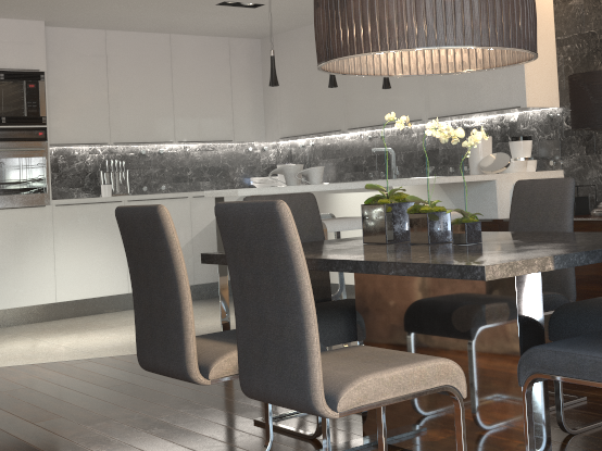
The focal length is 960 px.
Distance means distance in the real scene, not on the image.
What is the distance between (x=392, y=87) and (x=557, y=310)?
4.69 m

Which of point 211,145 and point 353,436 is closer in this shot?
point 353,436

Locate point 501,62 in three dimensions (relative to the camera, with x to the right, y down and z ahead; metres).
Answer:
(0.75, -0.61, 3.52)

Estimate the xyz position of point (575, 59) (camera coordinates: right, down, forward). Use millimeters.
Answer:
(1981, -1202, 6692)

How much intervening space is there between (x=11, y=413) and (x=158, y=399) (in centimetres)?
67

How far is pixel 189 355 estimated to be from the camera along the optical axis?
3.09m

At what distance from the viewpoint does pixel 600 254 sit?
2.72 metres

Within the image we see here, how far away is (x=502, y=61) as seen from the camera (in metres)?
3.49

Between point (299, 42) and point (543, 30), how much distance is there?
2.98m

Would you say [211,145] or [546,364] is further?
[211,145]

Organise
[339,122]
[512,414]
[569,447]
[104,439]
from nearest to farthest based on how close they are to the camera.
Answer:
[512,414]
[569,447]
[104,439]
[339,122]

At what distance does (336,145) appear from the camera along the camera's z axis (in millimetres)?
9313

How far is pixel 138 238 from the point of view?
3.23 meters

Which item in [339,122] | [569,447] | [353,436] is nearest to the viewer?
[569,447]

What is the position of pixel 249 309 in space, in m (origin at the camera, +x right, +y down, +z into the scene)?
(-0.14, 0.23, 2.72)

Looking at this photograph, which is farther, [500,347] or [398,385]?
[500,347]

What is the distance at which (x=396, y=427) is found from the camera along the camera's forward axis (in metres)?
3.61

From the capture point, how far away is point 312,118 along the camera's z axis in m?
9.04

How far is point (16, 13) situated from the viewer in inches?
315

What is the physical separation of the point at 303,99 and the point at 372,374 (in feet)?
22.1

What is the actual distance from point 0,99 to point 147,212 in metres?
5.52

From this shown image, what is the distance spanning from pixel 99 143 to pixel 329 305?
17.3ft

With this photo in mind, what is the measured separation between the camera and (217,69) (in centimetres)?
949
